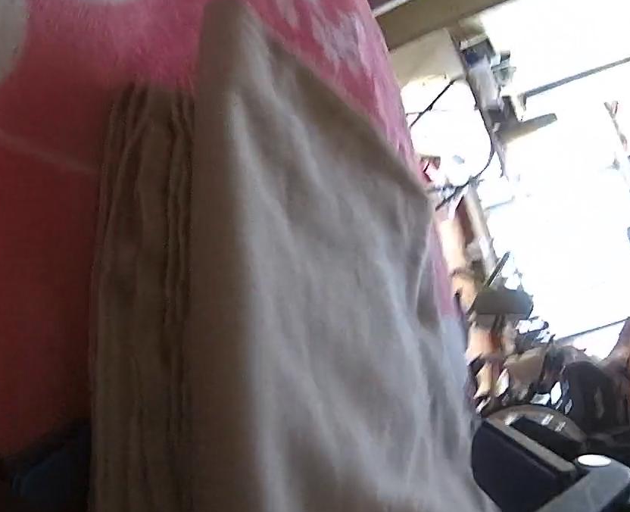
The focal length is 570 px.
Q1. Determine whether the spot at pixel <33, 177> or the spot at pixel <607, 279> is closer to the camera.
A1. Of the spot at pixel <607, 279> and the spot at pixel <33, 177>, the one nearer the lens is the spot at pixel <33, 177>.

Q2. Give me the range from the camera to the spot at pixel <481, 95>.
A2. The camera depth at the spot at pixel <481, 95> is 6 feet.

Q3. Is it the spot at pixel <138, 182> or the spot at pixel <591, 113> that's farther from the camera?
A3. Given the spot at pixel <138, 182> and the spot at pixel <591, 113>, the farther one from the lens is the spot at pixel <591, 113>.

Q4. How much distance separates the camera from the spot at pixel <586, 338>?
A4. Along the camera's viewing axis, the spot at pixel <586, 338> is 9 feet out.

